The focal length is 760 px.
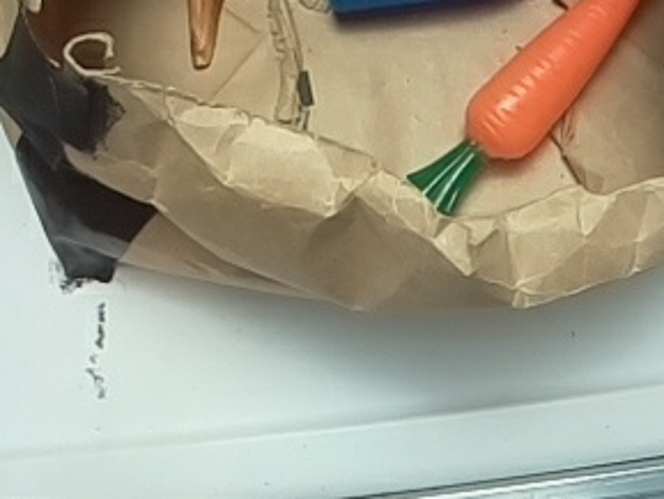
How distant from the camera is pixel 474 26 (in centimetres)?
29.9

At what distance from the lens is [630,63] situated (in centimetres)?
28.5

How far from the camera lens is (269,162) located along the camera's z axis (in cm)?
18.2

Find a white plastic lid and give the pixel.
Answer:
[421, 380]

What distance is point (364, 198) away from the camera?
0.176 m

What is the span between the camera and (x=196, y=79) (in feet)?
0.989

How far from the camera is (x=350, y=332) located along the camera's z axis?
0.283 metres
